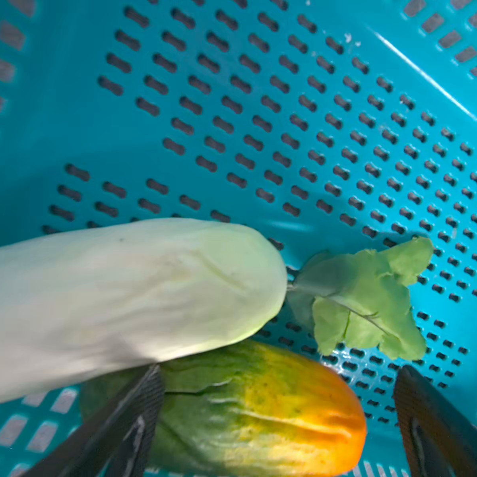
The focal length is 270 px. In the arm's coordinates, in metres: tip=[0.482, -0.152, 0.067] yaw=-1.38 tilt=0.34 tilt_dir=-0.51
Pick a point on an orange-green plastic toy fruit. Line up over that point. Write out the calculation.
Orange-green plastic toy fruit: pixel (262, 412)
Going straight down, the gripper lands at: (264, 350)
Error right in the picture ≈ -0.003 m
Error up in the picture ≈ -0.016 m
Picture right, in the arm's axes = (cos(yaw), sin(yaw)) = (cos(-1.38), sin(-1.38)) = (0.190, -0.982)
Picture up, in the arm's axes = (-sin(yaw), cos(yaw)) = (0.982, 0.190)
Move = error right * picture right + error up * picture up = -0.003 * (0.190, -0.982) + (-0.016) * (0.982, 0.190) = (-0.016, 0.000) m
Goal = tip + move = (0.482, -0.152) + (-0.016, 0.000) = (0.466, -0.152) m
Length of the move = sqrt((-0.016)^2 + 0.000^2) = 0.016 m
Lined up before moving (within 0.02 m)? 0.016 < 0.02, so yes
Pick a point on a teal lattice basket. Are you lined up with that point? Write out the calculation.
Teal lattice basket: pixel (427, 82)
Going straight down, the gripper lands at: (264, 350)
Error right in the picture ≈ 0.096 m
Error up in the picture ≈ 0.113 m
Picture right, in the arm's axes = (cos(yaw), sin(yaw)) = (cos(-1.38), sin(-1.38)) = (0.190, -0.982)
Picture up, in the arm's axes = (-sin(yaw), cos(yaw)) = (0.982, 0.190)
Move = error right * picture right + error up * picture up = 0.096 * (0.190, -0.982) + 0.113 * (0.982, 0.190) = (0.129, -0.073) m
Goal = tip + move = (0.482, -0.152) + (0.129, -0.073) = (0.611, -0.225) m
Length of the move = sqrt(0.129^2 + (-0.073)^2) = 0.148 m
Lined up (within 0.02 m)? 0.148 >= 0.02, so no
